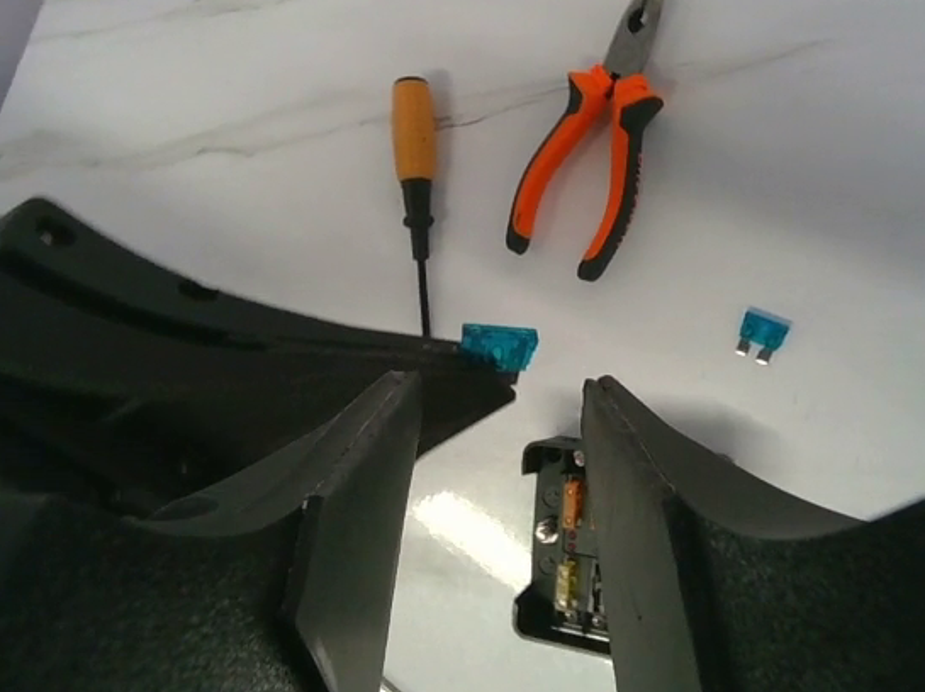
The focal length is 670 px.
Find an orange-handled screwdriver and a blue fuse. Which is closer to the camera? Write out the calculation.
Orange-handled screwdriver: at (411, 109), depth ≈ 35.3 cm
Blue fuse: at (510, 346), depth ≈ 17.2 cm
Depths: 17.2 < 35.3
Closer: blue fuse
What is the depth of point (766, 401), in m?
0.293
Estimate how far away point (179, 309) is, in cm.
16.1
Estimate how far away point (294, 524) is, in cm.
6.7
